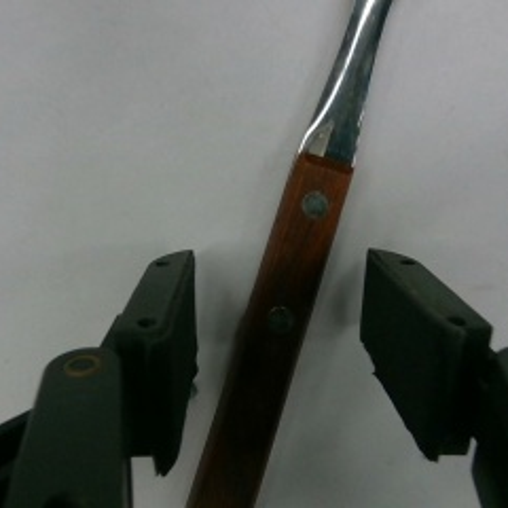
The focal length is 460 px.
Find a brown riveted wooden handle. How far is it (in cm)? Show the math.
Location: (297, 248)
Opposite edges: (241, 327), (299, 345)
Apparent size = sqrt((299 - 241)^2 + (345 - 327)^2) = 61 px
Real size ≈ 1.2 cm
Distance from the camera = focal length * real size / apparent size = 460 * 1.2 / 61 = 9.0 cm
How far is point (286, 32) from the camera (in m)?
0.106
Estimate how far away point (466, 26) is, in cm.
10.5
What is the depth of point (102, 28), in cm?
10.7
